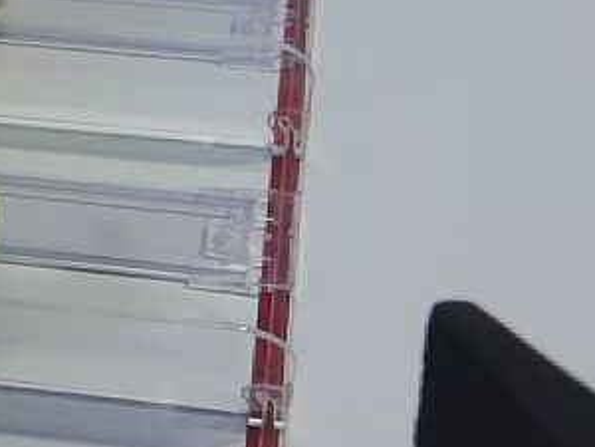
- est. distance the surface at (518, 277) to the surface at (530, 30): 12.0 cm
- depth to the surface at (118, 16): 39.7 cm
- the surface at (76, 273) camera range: 32.9 cm
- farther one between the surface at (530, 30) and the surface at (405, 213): the surface at (530, 30)
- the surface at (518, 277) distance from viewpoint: 34.4 cm
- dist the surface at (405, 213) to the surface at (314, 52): 8.3 cm
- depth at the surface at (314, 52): 39.4 cm
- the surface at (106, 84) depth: 37.6 cm
